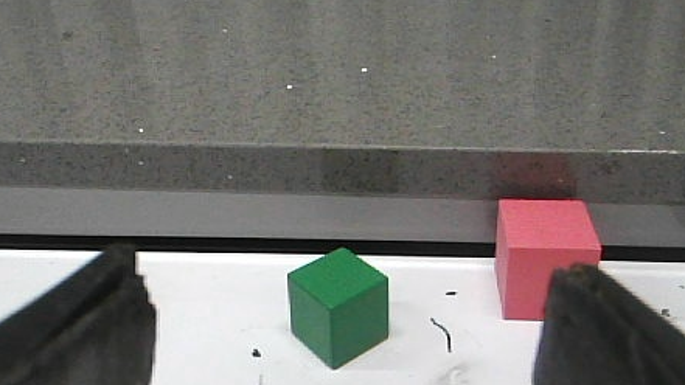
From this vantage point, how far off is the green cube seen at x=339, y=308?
Around 468 millimetres.
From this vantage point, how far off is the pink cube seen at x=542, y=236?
Around 508 millimetres.
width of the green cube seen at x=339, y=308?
Probably around 73 millimetres.
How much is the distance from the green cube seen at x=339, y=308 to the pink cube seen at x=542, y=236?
roughly 146 millimetres
